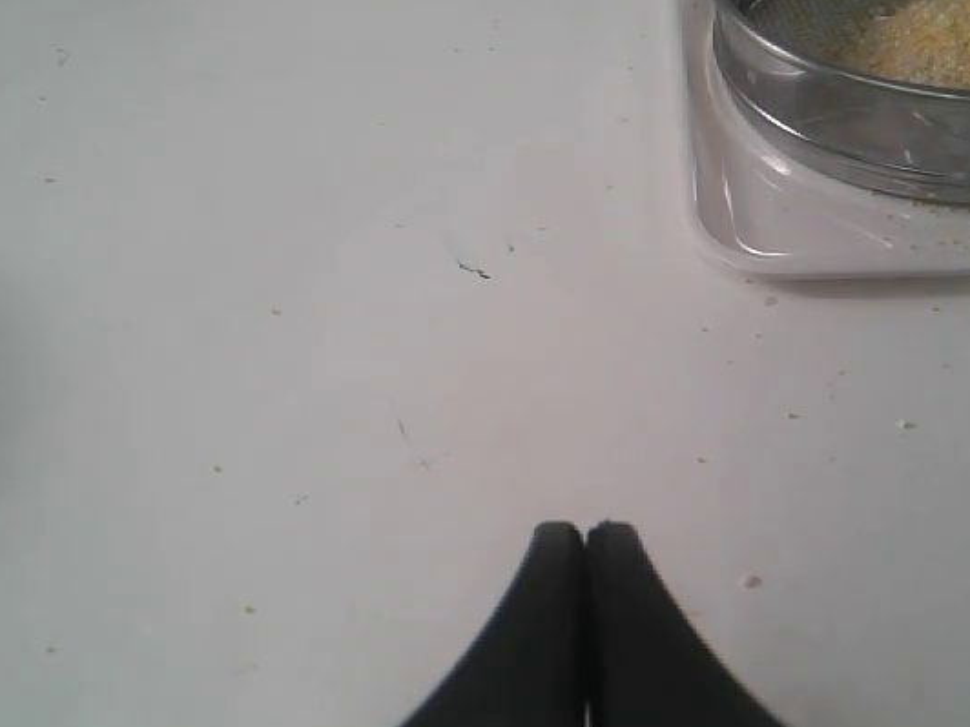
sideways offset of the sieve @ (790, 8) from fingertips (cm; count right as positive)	9.7
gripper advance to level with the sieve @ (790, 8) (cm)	33.6
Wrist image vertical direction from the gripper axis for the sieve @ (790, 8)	up
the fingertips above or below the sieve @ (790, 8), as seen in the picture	below
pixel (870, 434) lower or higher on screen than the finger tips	higher
